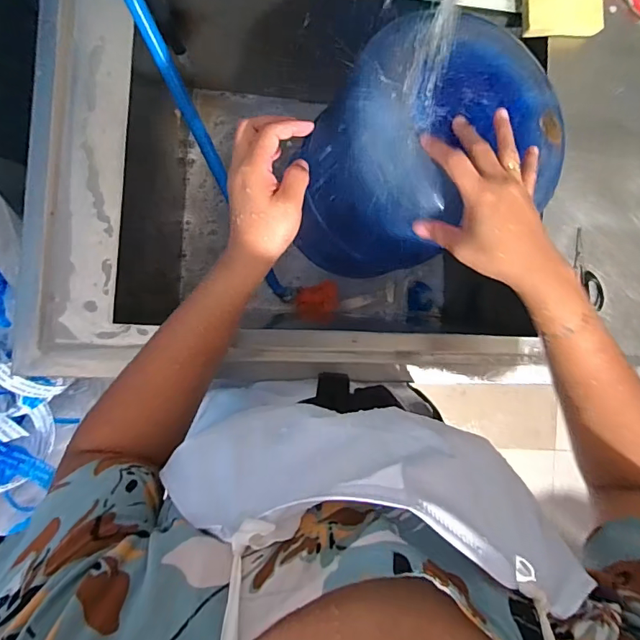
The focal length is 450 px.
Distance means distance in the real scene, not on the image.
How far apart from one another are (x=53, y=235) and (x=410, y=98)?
415mm

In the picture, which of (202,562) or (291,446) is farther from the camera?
(291,446)

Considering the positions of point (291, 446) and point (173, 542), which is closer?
point (173, 542)

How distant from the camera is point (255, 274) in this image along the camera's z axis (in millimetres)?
394

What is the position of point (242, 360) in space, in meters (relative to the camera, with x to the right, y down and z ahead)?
(-0.095, 0.046, 0.590)

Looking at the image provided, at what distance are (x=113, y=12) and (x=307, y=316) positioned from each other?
558 millimetres

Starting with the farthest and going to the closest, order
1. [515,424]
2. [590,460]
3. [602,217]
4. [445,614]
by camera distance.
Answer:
[515,424] > [602,217] > [590,460] > [445,614]

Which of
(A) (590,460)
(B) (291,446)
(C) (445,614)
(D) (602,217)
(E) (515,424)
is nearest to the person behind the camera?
(C) (445,614)

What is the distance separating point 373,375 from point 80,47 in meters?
0.523

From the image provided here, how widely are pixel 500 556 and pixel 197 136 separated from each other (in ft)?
1.893

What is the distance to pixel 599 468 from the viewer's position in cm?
39.4

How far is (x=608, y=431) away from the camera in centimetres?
37.1

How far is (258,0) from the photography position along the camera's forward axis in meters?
0.637

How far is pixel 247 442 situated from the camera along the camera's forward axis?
321mm

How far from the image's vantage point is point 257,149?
14.34 inches

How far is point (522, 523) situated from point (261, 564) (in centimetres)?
15.5

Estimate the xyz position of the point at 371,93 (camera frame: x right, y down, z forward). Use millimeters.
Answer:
(49, -215, 401)

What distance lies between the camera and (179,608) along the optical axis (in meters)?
0.227

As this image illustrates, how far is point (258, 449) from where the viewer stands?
31.2 centimetres

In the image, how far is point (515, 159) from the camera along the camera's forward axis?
391 mm

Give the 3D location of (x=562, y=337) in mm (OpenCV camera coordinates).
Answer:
(201, 12, 367)

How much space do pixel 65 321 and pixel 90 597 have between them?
1.240 ft

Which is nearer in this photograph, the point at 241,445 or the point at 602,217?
the point at 241,445
